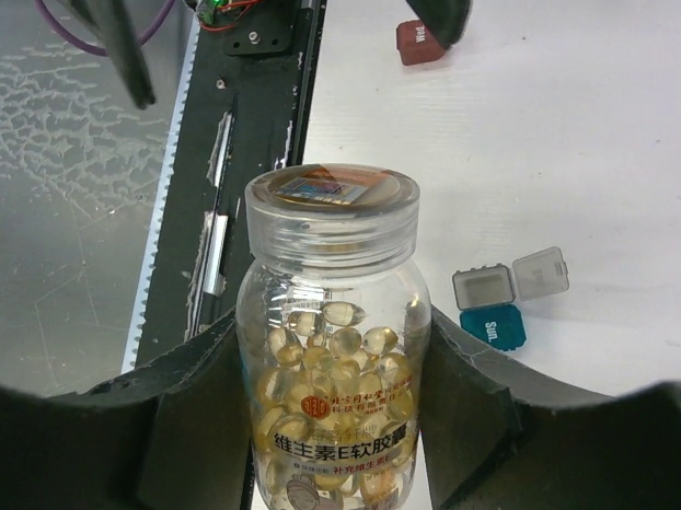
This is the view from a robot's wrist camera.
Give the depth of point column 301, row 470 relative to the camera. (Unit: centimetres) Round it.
10 cm
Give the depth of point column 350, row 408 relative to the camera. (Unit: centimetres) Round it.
9 cm
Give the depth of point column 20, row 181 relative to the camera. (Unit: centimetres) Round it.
45 cm
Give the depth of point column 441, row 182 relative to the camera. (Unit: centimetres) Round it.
33 cm
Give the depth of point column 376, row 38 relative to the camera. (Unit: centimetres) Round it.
38 cm
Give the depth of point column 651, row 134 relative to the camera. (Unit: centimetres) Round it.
30 cm
